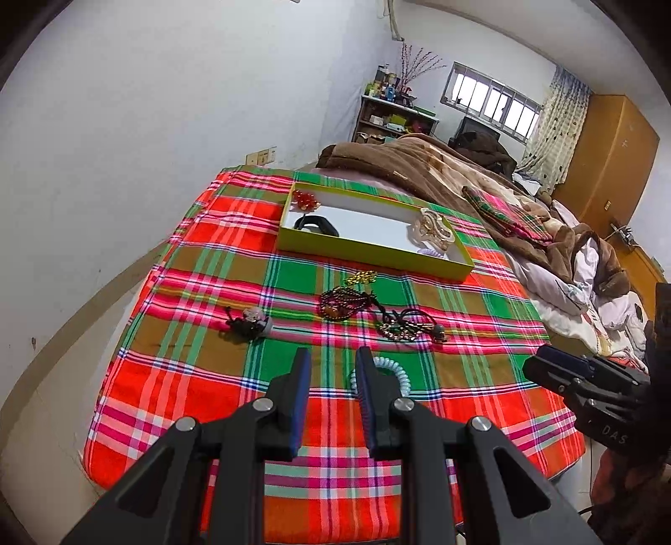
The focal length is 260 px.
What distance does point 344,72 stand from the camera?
4.602 feet

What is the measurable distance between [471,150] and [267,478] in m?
2.60

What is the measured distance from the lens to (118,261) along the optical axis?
27.12 inches

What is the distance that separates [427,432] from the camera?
0.202ft

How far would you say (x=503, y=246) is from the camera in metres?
0.60

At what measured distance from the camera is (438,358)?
0.807 feet

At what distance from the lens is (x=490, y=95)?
1.69m

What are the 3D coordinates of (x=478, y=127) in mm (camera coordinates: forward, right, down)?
(1884, 1470, -1604)

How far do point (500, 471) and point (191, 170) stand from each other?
112.3cm

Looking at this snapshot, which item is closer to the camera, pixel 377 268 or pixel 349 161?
pixel 377 268

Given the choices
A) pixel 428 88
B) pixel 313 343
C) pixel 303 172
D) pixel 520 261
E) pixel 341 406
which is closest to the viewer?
pixel 341 406

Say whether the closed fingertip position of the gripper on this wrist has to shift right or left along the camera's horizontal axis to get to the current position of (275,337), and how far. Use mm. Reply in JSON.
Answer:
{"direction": "left", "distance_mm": 51}

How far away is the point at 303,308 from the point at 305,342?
4.1 centimetres

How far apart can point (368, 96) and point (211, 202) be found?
7.502 feet

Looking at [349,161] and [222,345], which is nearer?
[222,345]

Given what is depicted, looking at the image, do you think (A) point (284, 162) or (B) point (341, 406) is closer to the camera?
(B) point (341, 406)

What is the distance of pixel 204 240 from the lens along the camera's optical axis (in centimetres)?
29.8

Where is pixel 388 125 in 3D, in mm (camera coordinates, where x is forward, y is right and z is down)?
(2027, 542, -1530)

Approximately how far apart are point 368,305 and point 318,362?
9.2 cm

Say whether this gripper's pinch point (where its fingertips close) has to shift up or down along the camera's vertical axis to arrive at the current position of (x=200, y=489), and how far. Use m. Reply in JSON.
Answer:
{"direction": "down", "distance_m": 0.020}

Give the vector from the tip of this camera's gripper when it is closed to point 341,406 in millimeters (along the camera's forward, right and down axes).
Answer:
(62, 8, 60)

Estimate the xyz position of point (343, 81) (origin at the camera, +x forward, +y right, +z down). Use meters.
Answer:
(1.477, 0.095, -1.564)

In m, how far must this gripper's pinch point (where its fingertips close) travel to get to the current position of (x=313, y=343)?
0.10

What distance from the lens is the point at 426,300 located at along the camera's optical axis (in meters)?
0.31

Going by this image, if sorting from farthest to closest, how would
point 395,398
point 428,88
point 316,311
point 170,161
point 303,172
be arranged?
point 428,88
point 170,161
point 303,172
point 316,311
point 395,398

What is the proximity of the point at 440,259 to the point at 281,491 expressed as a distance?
315mm

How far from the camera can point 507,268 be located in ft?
1.39
